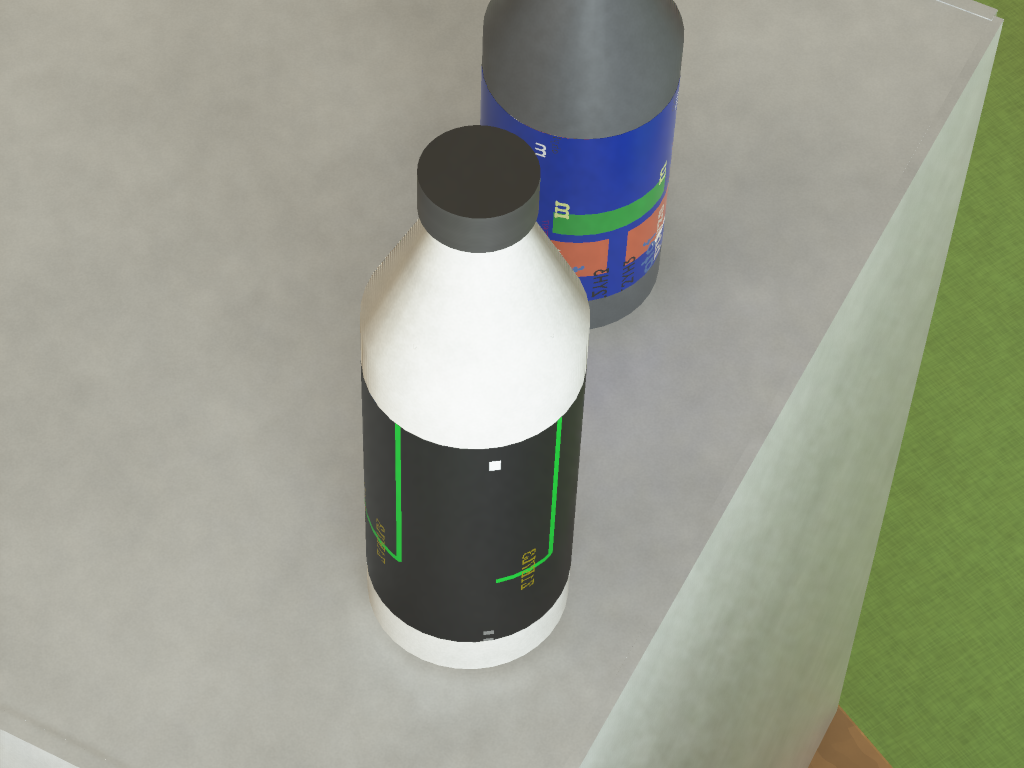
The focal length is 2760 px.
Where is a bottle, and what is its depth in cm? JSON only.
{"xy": [472, 410], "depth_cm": 69.6}
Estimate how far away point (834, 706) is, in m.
1.33
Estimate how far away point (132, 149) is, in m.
0.91
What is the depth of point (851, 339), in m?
0.93
